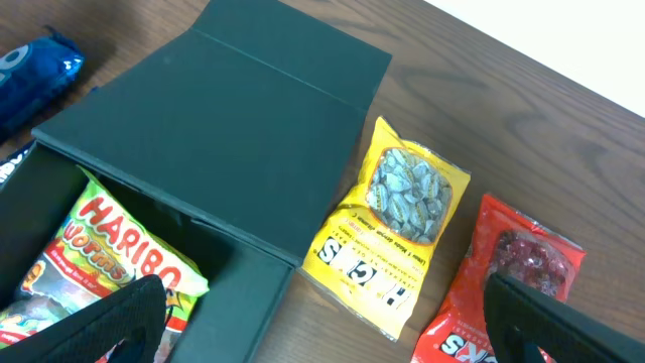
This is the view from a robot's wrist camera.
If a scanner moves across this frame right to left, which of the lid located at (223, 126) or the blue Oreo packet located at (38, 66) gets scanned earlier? the lid
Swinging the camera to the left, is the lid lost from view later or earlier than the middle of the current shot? later
